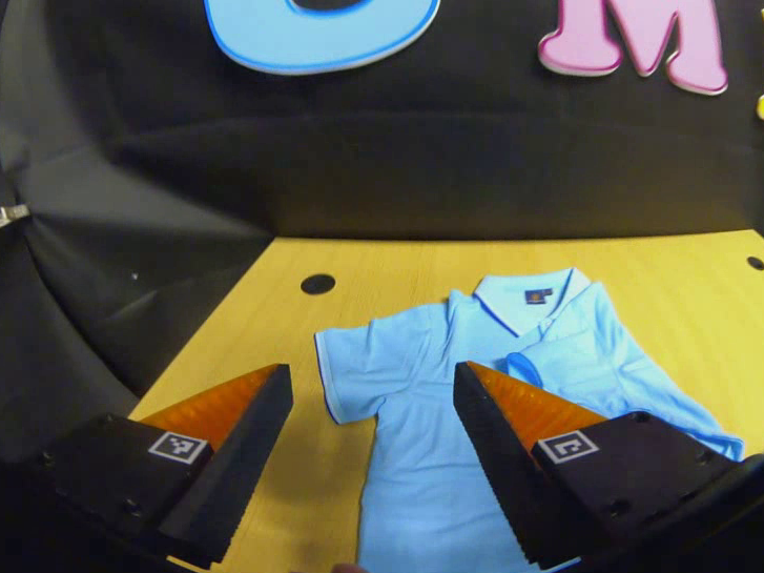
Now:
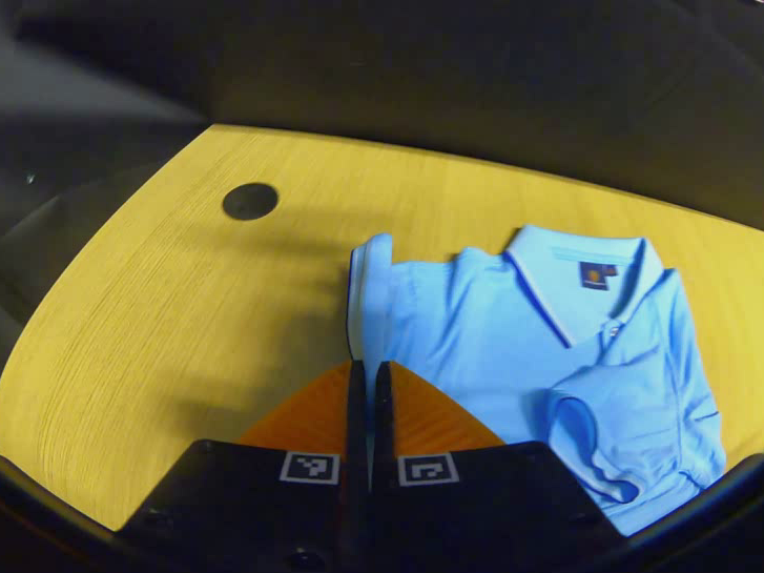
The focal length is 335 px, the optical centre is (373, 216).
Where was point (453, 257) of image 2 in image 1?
[445, 299]
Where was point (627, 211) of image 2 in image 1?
[566, 253]
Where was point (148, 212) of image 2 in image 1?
[250, 296]
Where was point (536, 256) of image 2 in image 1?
[493, 292]
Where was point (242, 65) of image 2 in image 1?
[298, 201]
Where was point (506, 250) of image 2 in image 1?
[474, 292]
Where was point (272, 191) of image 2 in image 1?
[329, 280]
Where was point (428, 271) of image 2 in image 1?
[429, 309]
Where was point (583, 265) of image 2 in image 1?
[527, 292]
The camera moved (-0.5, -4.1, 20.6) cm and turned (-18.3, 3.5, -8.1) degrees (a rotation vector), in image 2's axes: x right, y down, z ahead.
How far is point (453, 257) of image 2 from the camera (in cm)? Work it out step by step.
Same point in image 1: (445, 299)
Lens distortion: too large to triangulate
Depth ≈ 26.4 cm
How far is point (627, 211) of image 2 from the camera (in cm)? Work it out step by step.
Same point in image 1: (566, 253)
Lens distortion: too large to triangulate
Depth ≈ 30.7 cm
